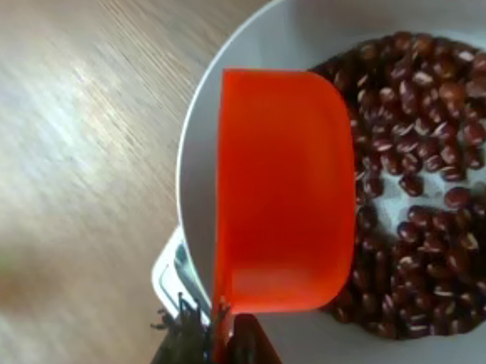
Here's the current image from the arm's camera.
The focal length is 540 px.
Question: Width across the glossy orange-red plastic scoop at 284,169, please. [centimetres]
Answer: 2.7 centimetres

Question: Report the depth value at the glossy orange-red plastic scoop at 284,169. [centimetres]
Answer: 10.5 centimetres

